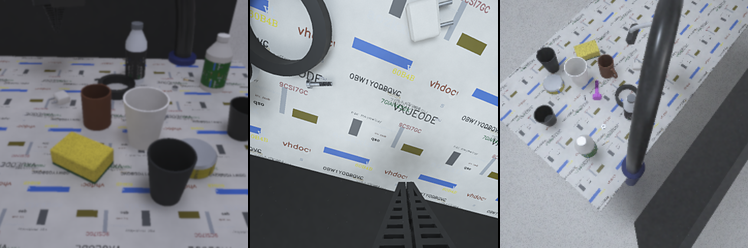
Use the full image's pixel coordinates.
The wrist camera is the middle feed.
| lens-to-bolt @ 317,84 distance (m) | 0.239 |
| camera depth of the charger @ 425,18 (m) | 0.183 |
| distance camera to pixel 390,162 (m) | 0.308 |
| distance between pixel 390,162 and the charger @ 425,18 (m) | 0.212 |
| pixel 462,73 distance from viewpoint (m) | 0.227 |
| pixel 316,172 vs pixel 424,85 nearer | pixel 424,85 |
